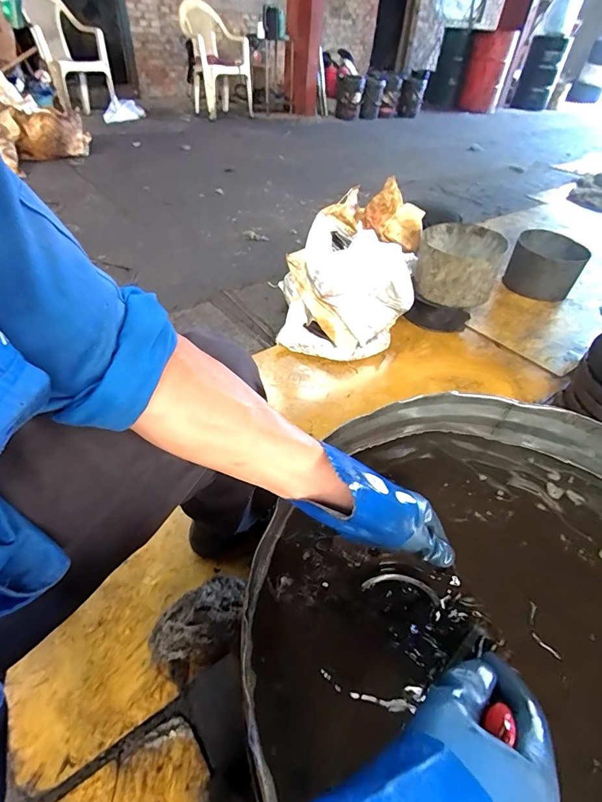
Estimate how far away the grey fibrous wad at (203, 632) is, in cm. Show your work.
Edge pixels: (151, 656), (246, 583)
Physical size ≈ 21.3 cm
Apparent size = sqrt((246 - 151)^2 + (656 - 583)^2) = 120 px
Focal length ≈ 400 px
Distance from the camera = focal length * physical size / apparent size = 400 * 21.3 / 120 = 71.0 cm
